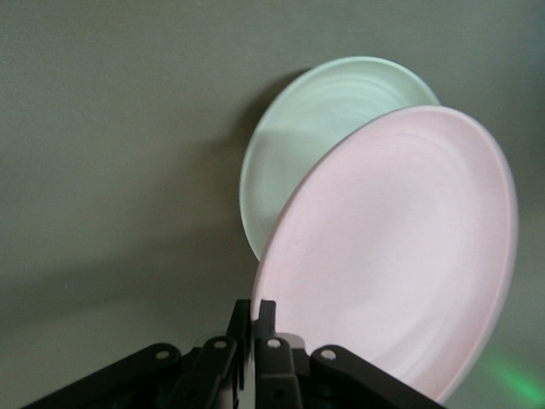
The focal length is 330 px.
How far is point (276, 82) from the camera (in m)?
0.237
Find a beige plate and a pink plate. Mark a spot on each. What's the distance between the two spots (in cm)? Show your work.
Beige plate: pixel (297, 145), depth ≈ 24.0 cm
Pink plate: pixel (400, 256), depth ≈ 18.5 cm
Difference in the image plane ≈ 9.1 cm
Depth difference = 24.0 − 18.5 = 5.5 cm
Straight-line distance = √(difference in the image plane² + depth difference²) = √(9.1² + 5.5²) = 10.6 cm
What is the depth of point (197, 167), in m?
0.234
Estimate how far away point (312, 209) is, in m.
0.151
